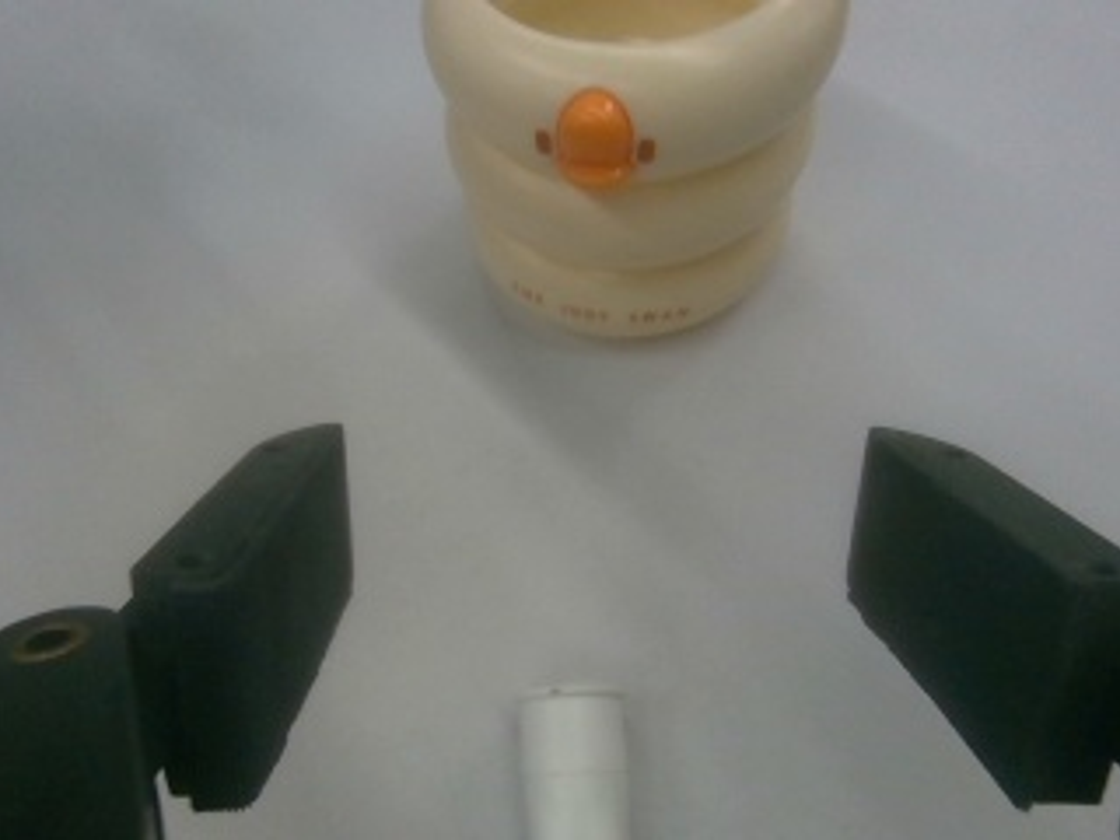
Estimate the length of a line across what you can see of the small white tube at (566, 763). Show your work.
Actual size: about 2.3 cm
Opposite edges: (522, 767), (623, 760)
Size in the image = sqrt((623 - 522)^2 + (767 - 760)^2) = 101 px
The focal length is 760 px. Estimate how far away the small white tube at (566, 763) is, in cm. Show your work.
Depth = focal length * actual size / size in the image = 760 * 2.3 / 101 = 17.3 cm
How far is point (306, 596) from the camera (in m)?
0.082
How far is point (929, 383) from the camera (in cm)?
22.8
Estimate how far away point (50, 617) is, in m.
0.066
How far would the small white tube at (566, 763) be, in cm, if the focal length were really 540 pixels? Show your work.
Depth = focal length * actual size / size in the image = 540 * 2.3 / 101 = 12.3 cm
